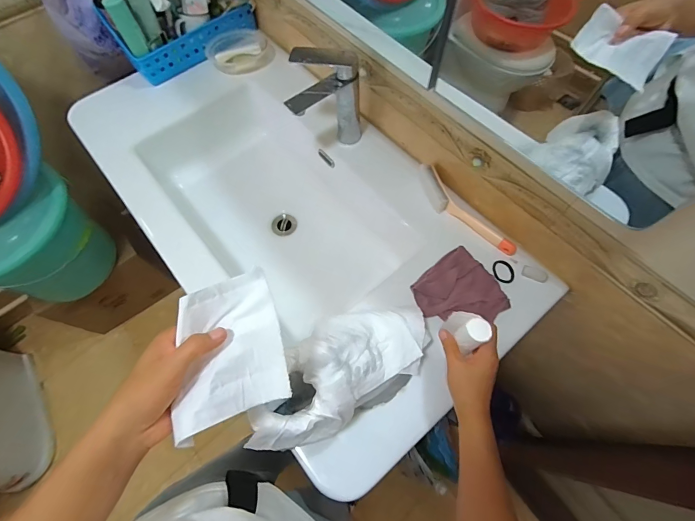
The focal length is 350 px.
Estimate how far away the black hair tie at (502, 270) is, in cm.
61.1
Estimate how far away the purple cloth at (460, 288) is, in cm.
59.0
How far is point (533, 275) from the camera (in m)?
0.598
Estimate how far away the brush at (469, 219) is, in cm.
64.6
